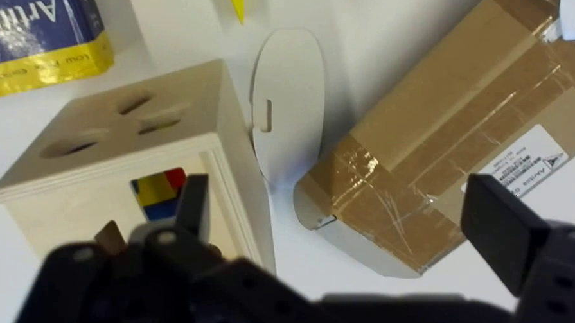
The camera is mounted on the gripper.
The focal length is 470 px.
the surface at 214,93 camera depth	0.32 metres
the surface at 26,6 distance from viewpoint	0.31 metres
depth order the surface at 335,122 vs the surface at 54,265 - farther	The surface at 335,122
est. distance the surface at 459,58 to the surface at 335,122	0.11 metres
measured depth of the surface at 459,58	0.35 metres
